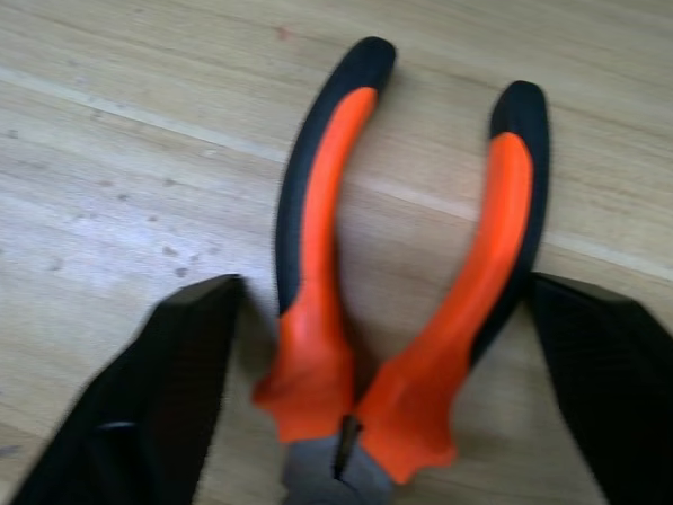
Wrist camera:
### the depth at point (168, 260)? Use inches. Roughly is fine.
4 in

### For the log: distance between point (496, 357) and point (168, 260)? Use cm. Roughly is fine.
8 cm

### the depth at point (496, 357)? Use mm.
103 mm

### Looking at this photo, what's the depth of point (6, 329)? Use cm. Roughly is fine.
10 cm

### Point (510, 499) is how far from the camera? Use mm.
98 mm

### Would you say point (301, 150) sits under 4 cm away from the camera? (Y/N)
N

